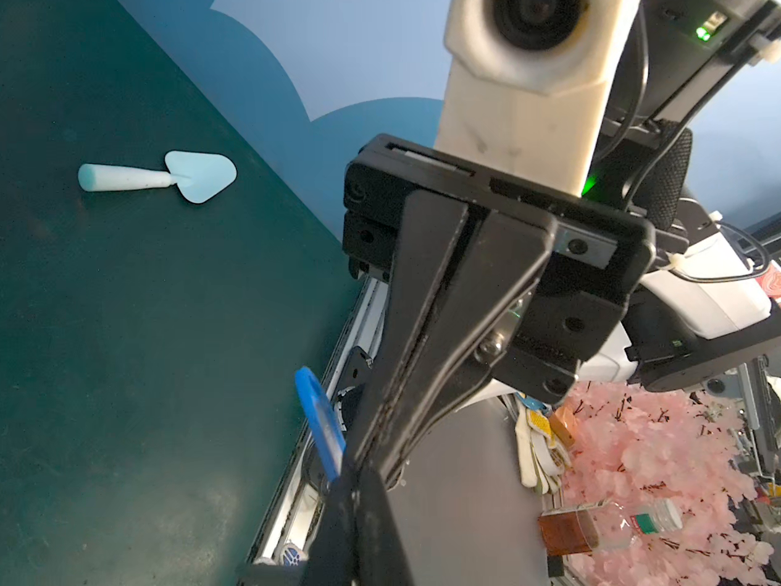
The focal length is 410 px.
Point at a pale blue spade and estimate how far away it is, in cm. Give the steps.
Location: (199, 172)
Edges: (79, 167), (233, 181)
Span in the image = √((233 − 79)² + (181 − 167)²) = 155 px
True span ≈ 18.2 cm
Distance from the camera = focal length × true span / span in the image = 410 × 18.2 / 155 = 48.1 cm
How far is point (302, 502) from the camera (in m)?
0.44
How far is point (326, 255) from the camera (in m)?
0.67
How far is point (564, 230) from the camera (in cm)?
12.9
